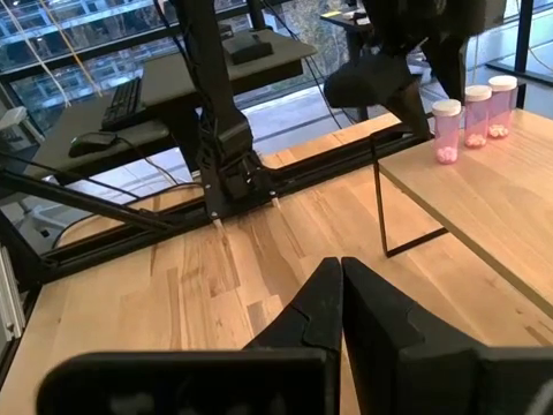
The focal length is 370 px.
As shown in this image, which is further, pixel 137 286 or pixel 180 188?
pixel 180 188

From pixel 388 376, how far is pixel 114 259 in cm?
65.8

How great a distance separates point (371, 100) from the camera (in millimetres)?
317

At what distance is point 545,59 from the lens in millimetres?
2838

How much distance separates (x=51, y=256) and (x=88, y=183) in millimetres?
310

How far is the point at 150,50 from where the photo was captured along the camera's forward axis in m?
3.32

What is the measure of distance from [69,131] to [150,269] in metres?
0.69

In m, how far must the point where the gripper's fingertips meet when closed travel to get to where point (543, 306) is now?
0.20

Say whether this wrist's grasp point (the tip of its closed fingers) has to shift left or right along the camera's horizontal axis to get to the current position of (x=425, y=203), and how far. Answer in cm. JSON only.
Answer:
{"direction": "right", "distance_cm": 11.9}

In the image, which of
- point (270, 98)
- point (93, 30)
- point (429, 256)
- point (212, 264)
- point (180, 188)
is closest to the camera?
point (429, 256)

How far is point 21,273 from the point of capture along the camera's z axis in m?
0.62

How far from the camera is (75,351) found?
505mm

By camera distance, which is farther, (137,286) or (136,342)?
(137,286)

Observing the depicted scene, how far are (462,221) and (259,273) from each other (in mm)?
302

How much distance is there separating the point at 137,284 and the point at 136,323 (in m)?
0.08

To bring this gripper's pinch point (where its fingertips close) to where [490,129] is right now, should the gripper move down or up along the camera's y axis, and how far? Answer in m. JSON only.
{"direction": "up", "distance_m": 0.104}

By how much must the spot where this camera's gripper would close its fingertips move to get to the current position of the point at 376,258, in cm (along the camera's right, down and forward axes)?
(11.5, 5.1, 38.7)

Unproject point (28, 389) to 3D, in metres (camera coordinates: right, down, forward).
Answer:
(-0.297, 0.218, 0.474)

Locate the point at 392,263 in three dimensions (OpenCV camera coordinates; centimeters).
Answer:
(15.3, 7.4, 48.1)

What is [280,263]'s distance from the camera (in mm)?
538

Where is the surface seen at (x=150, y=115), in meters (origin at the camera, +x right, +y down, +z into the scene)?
(-0.331, -0.242, 1.020)

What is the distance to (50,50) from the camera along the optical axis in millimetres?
3129

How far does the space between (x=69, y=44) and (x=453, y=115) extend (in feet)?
11.46

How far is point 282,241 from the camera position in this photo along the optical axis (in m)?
0.58

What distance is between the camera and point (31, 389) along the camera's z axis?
47.2 centimetres

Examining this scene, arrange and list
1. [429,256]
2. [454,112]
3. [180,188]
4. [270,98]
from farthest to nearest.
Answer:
[270,98]
[180,188]
[429,256]
[454,112]

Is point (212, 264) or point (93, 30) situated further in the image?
point (93, 30)
